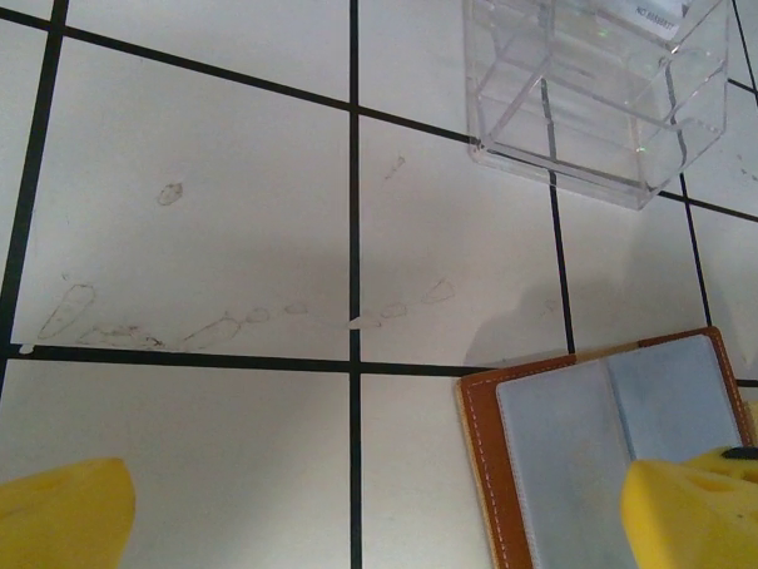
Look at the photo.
**Question:** gripper pushed 3 centimetres where it points... still short of the brown card holder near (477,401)?
A: Yes
B: No
**Answer:** A: Yes

**Question:** What lateral offset separates the brown card holder from the gripper's fingertips?
A: left: 3.8 centimetres
B: right: 3.8 centimetres
**Answer:** B: right: 3.8 centimetres

